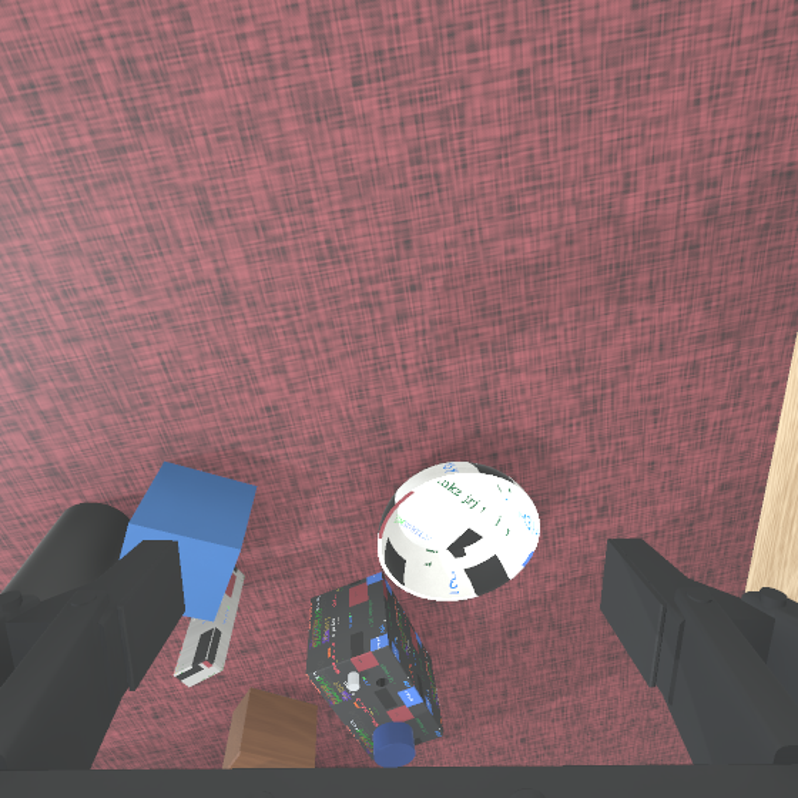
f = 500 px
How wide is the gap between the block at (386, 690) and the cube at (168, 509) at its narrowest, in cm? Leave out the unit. 5.8
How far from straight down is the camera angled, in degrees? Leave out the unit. 27
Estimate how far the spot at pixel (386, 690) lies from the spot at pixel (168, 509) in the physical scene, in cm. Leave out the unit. 15.4
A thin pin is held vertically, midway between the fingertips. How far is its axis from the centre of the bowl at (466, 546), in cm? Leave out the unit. 9.0
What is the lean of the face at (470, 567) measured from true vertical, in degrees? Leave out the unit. 28
